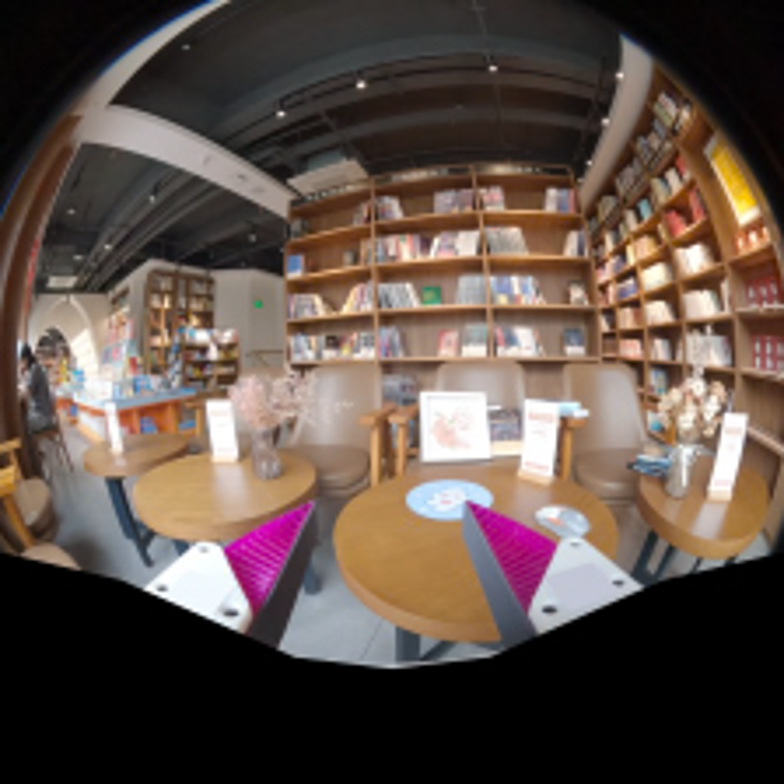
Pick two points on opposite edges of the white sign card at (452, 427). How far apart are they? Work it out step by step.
Real span: about 28.5 cm
Opposite edges: (421, 427), (488, 427)
Span in the image = 488 - 421 = 67 px
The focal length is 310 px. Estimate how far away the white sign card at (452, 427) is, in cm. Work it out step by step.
Depth = focal length * real span / span in the image = 310 * 28.5 / 67 = 131.9 cm
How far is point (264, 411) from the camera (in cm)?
77.2
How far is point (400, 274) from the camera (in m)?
2.454
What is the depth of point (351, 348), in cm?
255.0
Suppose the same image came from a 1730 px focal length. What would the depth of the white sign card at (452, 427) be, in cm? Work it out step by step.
Depth = focal length * real span / span in the image = 1730 * 28.5 / 67 = 735.9 cm
